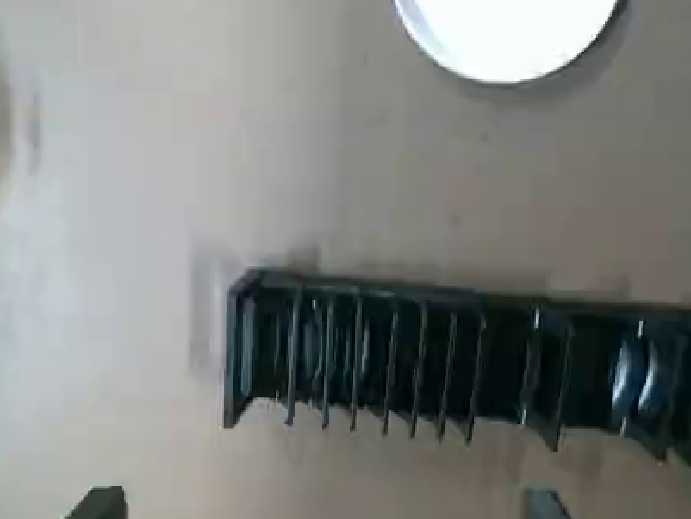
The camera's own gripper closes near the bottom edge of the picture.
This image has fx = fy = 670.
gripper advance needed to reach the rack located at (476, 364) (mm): 396
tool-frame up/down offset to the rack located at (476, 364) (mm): 78 down
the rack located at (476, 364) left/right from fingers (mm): 99 right
